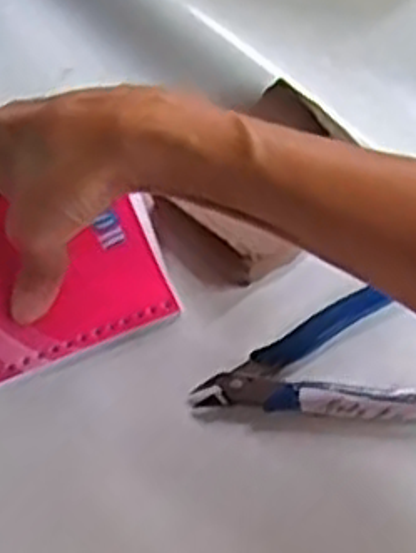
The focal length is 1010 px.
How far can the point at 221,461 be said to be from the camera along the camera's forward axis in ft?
1.33

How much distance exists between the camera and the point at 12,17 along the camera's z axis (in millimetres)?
540

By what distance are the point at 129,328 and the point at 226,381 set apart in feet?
0.16

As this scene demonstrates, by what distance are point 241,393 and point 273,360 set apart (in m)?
0.02

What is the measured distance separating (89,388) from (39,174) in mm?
99

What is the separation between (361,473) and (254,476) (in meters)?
0.04

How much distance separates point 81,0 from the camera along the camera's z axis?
54.0 centimetres

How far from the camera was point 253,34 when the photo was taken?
528 millimetres

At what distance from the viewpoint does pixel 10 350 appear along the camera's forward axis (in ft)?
1.41

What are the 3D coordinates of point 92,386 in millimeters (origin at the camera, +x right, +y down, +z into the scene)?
(-47, 45, 424)

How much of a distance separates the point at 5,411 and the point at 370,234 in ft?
0.58

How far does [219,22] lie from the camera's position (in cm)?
53.1

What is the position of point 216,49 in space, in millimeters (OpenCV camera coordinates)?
(4, -118, 520)

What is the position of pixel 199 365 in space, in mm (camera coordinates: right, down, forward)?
(-3, 37, 428)

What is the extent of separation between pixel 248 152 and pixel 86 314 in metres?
0.13

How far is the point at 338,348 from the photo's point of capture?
1.391 ft

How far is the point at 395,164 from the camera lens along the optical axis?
32.8 centimetres

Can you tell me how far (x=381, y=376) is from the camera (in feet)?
1.37
